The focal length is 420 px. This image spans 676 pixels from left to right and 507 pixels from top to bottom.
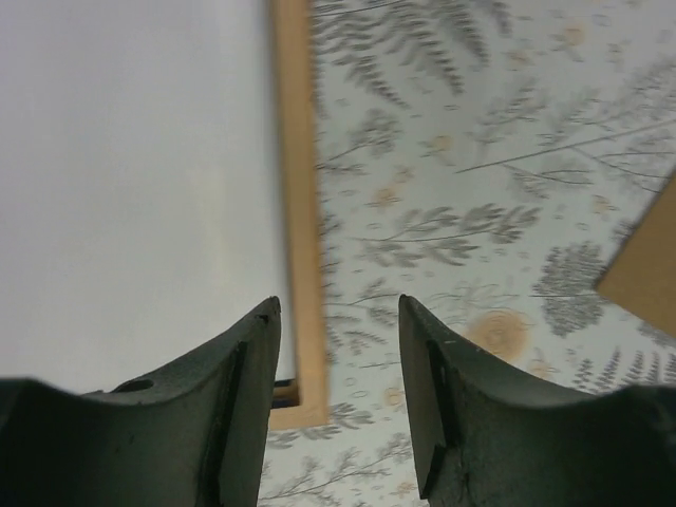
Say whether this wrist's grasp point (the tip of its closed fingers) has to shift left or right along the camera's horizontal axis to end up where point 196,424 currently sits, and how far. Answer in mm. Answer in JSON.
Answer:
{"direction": "left", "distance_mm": 21}

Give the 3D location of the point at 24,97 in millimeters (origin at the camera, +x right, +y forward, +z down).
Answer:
(-150, 192, -74)

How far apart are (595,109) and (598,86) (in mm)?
12

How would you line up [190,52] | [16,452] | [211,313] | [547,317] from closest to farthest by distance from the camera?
[16,452] < [190,52] < [211,313] < [547,317]

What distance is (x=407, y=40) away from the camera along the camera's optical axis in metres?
0.207

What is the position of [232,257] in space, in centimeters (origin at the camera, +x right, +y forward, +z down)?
(-6.1, 22.6, 0.1)

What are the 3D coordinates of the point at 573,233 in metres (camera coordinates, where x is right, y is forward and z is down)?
(0.138, 0.249, -0.013)

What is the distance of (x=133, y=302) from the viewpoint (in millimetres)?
225

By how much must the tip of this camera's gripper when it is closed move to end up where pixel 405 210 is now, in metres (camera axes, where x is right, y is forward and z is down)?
(0.036, 0.082, -0.044)

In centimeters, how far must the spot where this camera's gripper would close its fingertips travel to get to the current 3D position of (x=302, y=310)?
7.5

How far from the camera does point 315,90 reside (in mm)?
208

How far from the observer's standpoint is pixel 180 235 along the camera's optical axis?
0.219m

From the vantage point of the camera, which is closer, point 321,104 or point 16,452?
point 16,452

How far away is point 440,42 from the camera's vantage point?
0.687 feet

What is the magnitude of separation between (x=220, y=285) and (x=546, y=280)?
0.196 metres

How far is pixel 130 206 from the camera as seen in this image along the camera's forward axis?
211 mm

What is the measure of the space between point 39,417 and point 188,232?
193 millimetres

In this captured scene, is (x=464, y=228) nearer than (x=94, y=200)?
No

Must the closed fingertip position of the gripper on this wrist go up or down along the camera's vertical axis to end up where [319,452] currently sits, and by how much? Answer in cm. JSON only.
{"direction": "down", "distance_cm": 10.9}

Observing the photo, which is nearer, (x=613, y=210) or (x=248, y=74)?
(x=248, y=74)

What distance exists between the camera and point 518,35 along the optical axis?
213mm

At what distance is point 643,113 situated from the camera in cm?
23.4

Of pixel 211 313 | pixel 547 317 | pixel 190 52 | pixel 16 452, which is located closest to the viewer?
pixel 16 452

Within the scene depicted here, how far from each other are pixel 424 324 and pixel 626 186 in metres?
0.206

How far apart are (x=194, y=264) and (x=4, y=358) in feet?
0.385

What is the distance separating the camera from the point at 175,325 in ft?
0.762

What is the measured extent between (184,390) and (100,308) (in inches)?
7.40
